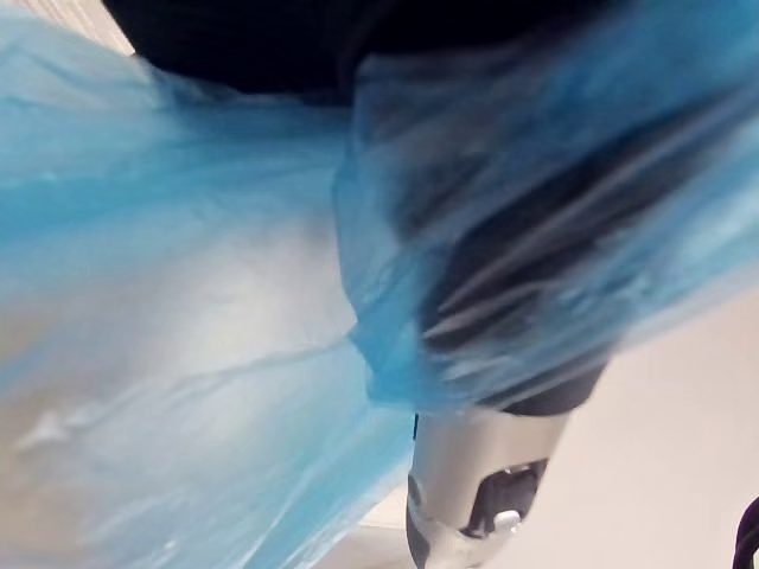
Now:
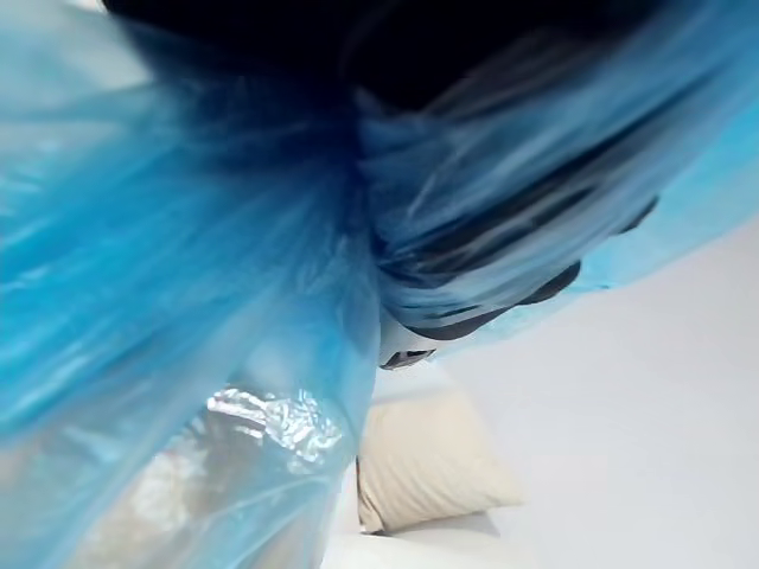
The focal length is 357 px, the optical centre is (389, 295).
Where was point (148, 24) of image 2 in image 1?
on the gripper
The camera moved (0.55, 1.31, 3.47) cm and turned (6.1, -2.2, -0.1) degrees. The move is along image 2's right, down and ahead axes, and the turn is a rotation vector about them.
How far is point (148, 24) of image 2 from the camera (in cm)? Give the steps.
In image 1: it moves with the camera, so can't triangulate
Depth ≈ 8.4 cm
